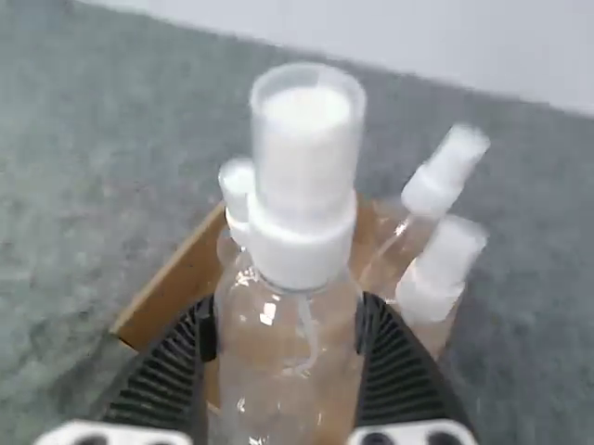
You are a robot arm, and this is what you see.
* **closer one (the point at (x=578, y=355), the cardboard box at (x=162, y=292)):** The cardboard box at (x=162, y=292)
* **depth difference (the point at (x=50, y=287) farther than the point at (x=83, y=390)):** 4cm
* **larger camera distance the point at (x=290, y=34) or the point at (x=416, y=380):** The point at (x=290, y=34)
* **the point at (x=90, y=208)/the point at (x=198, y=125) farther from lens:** The point at (x=198, y=125)
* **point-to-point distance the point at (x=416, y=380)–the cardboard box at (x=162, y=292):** 22cm
